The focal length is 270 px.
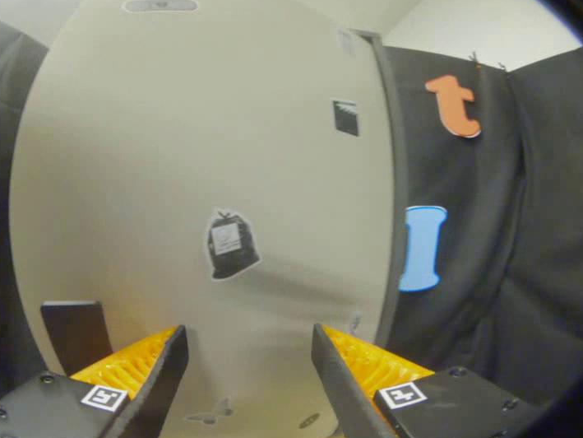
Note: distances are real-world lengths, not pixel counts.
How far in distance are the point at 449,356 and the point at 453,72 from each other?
47.43 inches

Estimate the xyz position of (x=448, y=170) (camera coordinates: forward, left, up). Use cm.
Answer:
(71.8, -48.7, 16.8)

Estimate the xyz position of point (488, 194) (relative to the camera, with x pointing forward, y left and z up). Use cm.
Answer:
(71.1, -65.7, 9.3)

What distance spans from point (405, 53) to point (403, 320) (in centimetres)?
101.6

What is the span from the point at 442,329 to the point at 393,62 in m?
1.049

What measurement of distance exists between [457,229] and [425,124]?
1.236ft

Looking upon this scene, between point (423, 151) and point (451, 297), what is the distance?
545 mm

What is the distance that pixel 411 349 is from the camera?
79.8cm

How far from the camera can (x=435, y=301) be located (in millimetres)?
765

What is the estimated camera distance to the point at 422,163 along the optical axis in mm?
721

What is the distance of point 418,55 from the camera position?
0.685 meters

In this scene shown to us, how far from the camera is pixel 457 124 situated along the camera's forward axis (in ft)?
2.294

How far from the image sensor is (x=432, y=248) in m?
0.745

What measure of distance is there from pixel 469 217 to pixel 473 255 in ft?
0.469

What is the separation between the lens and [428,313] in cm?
77.2

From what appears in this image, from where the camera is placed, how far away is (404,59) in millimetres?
691

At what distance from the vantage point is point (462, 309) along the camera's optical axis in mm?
768

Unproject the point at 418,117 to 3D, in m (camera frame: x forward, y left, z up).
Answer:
(0.707, -0.396, 0.352)
